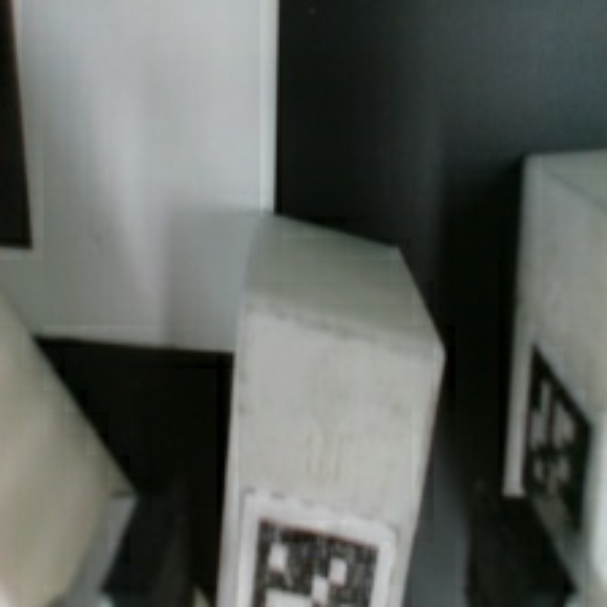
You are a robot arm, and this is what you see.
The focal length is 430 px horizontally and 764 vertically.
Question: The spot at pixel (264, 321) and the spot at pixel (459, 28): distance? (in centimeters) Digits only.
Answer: 5.4

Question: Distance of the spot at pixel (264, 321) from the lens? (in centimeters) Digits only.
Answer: 6.9

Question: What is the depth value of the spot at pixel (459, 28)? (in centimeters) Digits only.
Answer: 8.8

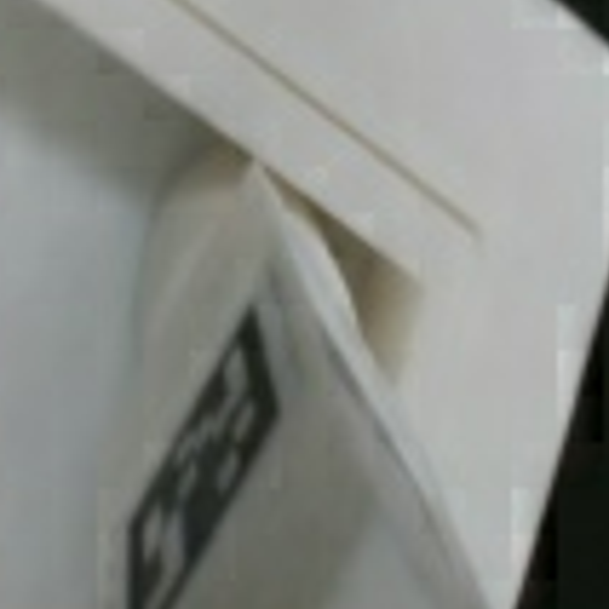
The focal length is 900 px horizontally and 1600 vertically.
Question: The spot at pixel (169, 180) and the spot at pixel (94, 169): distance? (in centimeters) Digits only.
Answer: 1.2

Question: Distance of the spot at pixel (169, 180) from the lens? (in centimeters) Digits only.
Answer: 15.2

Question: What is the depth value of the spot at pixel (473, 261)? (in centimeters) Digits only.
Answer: 13.7

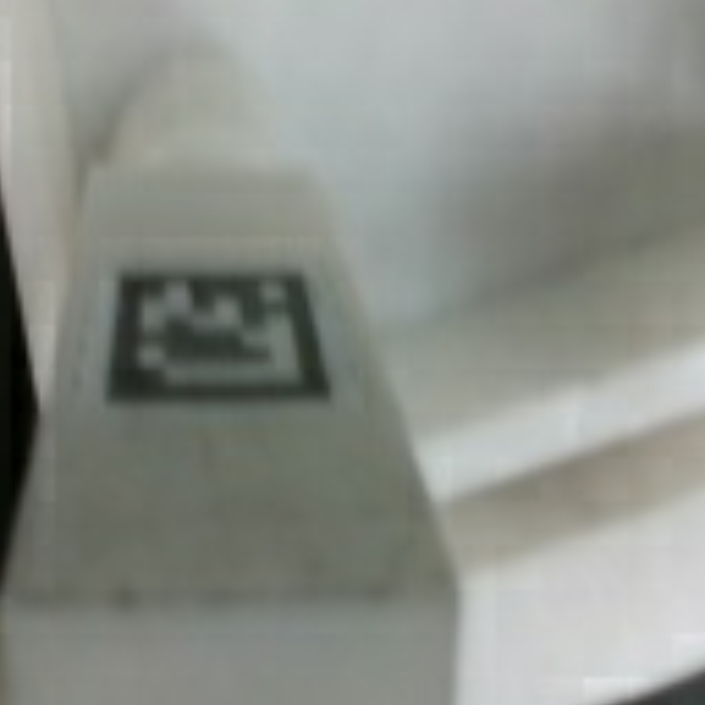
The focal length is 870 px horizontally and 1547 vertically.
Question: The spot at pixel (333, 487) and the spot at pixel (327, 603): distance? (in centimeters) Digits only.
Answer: 1.0

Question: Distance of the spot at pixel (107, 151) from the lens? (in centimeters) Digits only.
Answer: 14.9

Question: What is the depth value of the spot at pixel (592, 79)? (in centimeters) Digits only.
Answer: 16.4

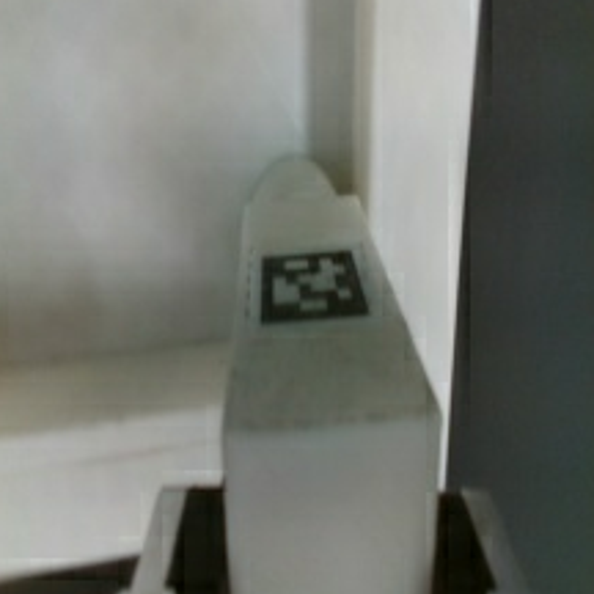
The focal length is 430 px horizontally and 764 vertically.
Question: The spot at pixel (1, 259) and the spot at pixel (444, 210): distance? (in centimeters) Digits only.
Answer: 14.1

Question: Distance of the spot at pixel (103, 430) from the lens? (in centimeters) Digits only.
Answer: 13.3

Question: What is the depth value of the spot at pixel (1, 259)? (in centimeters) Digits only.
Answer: 14.4

